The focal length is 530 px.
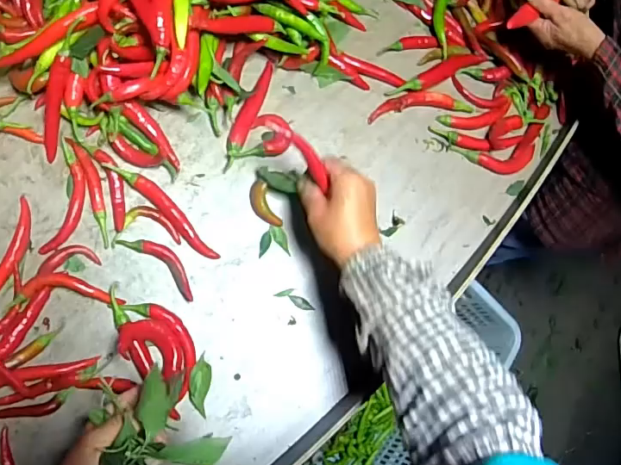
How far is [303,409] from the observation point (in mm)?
583

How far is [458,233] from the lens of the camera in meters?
0.654

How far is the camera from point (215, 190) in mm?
595

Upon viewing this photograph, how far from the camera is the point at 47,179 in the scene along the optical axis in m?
0.549

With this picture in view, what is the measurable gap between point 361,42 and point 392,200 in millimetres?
213

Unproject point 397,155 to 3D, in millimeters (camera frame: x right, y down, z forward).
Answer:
(112, -94, 659)

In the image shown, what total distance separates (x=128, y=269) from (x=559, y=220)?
68.3 cm

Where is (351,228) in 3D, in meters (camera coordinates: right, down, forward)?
(0.039, -0.004, 0.499)

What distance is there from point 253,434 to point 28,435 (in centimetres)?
25.9

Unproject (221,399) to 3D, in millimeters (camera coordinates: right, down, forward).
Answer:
(-93, 184, 564)

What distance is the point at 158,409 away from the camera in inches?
16.21

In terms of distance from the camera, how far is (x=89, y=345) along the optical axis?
53.3cm

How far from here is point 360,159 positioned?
64.7cm

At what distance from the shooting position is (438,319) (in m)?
0.441

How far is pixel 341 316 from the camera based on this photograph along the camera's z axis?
60.4cm
